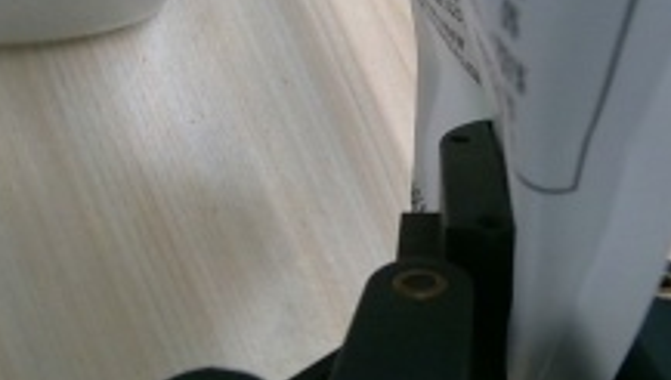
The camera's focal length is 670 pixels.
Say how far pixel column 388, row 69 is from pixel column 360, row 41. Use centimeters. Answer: 1.4
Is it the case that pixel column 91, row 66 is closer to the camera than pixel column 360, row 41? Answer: Yep
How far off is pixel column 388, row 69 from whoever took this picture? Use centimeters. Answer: 23.5
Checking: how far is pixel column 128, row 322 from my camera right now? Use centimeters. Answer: 17.4
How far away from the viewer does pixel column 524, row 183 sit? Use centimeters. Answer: 6.8
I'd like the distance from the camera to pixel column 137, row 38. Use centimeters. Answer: 19.1
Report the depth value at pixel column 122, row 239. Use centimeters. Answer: 17.7
